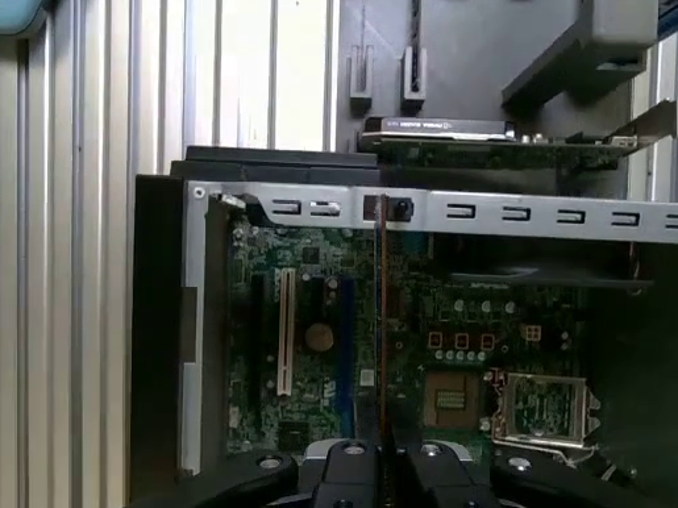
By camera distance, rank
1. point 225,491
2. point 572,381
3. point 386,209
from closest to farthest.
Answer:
1. point 225,491
2. point 386,209
3. point 572,381

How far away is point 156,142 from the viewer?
1.234 feet

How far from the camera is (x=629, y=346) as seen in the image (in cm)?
30.9

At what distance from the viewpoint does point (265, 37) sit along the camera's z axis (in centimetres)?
37.6

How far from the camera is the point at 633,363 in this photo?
0.993 ft

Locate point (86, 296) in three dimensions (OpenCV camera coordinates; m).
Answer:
(-0.184, 0.031, 0.377)

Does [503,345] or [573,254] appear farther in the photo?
[503,345]

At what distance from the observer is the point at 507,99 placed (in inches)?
14.16

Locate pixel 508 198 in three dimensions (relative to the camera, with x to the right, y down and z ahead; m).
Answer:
(0.067, -0.022, 0.205)

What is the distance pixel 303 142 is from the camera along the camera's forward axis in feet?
1.232

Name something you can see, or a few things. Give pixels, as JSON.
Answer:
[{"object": "ram", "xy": [379, 332]}]

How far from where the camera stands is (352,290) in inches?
14.13

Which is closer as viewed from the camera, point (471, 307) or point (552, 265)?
point (552, 265)

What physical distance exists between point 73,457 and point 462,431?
28.6cm

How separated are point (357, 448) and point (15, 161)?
365 mm

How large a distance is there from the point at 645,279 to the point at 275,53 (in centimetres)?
28.1

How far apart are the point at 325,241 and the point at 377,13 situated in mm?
164

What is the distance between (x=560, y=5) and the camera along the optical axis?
0.369 m
